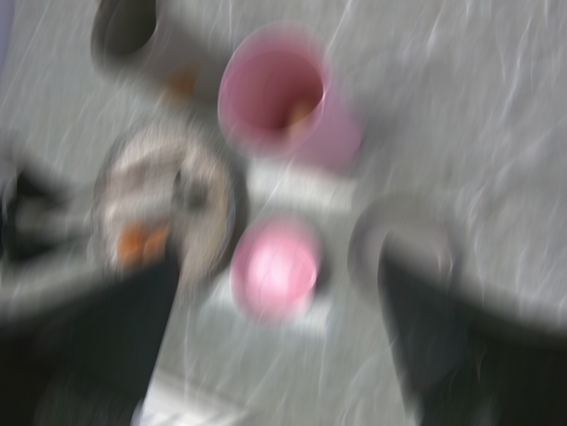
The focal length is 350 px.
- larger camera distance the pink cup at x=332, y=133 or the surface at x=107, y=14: The surface at x=107, y=14
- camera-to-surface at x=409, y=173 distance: 40.8cm
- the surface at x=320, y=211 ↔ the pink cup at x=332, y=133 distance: 13.2cm
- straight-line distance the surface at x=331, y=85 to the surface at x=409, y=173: 16.4cm
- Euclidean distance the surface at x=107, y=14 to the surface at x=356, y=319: 47.1cm
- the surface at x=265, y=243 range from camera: 46.0cm
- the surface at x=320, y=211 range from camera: 44.6cm
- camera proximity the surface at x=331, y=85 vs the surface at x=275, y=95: The surface at x=331, y=85
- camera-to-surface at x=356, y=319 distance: 41.8cm
